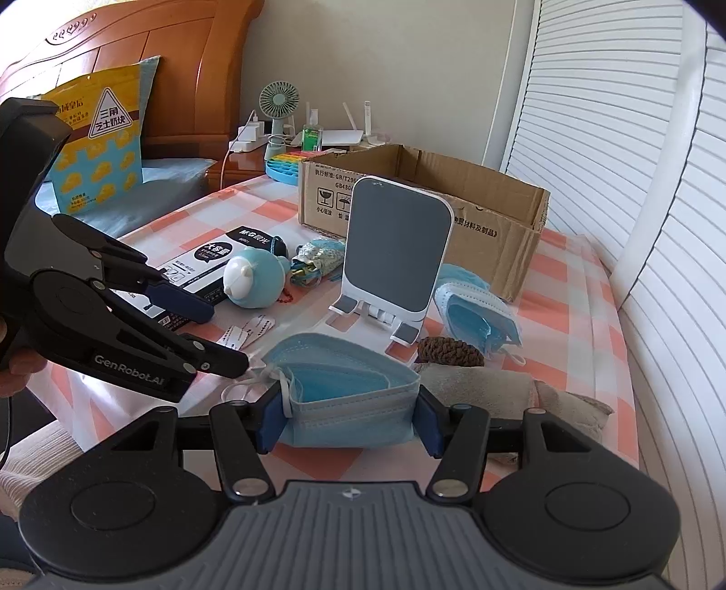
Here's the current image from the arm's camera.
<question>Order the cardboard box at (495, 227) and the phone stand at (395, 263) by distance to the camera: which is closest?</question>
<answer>phone stand</answer>
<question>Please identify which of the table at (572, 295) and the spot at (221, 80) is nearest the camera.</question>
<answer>table at (572, 295)</answer>
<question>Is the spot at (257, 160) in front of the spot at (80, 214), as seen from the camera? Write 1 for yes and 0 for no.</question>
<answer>0</answer>
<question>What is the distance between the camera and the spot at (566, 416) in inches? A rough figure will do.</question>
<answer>7</answer>
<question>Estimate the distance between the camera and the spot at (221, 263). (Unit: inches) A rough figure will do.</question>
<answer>11</answer>
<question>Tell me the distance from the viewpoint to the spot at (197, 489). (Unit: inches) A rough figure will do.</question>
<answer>2</answer>
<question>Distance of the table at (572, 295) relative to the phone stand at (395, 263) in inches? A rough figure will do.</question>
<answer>10</answer>
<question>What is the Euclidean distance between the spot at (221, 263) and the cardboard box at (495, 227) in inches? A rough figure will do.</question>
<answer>9</answer>
